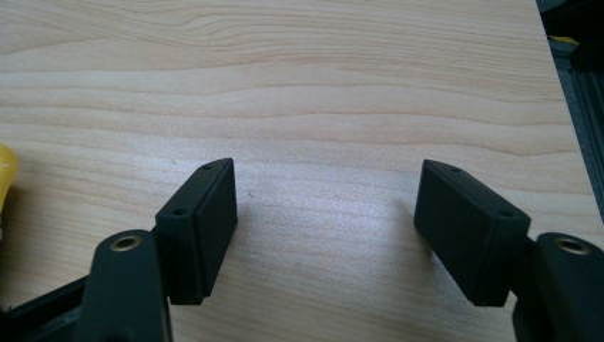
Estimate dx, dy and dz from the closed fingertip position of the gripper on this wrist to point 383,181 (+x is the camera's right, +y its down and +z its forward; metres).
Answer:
(0.022, -0.002, 0.004)

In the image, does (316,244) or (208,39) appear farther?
(208,39)

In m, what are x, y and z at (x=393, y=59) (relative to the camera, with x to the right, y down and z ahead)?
(0.044, -0.053, 0.147)

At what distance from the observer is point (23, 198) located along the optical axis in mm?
111

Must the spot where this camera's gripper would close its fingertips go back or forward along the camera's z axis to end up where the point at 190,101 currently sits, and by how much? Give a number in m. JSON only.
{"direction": "forward", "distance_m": 0.021}

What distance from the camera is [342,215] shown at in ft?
0.360

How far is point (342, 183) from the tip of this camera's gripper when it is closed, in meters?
0.008

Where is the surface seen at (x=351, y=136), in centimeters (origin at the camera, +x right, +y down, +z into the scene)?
(2.0, -1.4, 12.6)

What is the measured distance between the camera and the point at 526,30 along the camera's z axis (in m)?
0.158

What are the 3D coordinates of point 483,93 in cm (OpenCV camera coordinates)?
(8.1, -3.5, 13.7)

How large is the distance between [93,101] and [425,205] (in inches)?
5.45

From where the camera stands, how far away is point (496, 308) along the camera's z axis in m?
0.094

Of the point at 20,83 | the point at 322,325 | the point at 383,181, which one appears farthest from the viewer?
the point at 20,83

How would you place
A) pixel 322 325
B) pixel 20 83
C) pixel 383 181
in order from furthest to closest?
pixel 20 83 → pixel 383 181 → pixel 322 325

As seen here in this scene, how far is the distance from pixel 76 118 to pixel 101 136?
0.016 metres

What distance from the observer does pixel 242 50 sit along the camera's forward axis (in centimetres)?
14.9

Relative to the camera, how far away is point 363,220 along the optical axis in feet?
0.358

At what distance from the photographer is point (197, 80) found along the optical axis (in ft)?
0.456

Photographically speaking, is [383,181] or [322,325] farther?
[383,181]

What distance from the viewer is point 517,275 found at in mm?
64

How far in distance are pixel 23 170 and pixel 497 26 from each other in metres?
0.224

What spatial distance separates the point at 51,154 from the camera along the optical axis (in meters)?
0.120

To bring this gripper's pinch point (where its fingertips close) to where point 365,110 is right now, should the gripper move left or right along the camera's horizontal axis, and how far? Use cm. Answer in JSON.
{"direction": "right", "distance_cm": 1.8}

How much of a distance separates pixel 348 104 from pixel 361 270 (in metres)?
0.069

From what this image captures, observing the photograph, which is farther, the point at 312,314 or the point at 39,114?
the point at 39,114

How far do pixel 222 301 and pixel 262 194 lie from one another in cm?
3.8

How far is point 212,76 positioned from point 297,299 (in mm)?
102
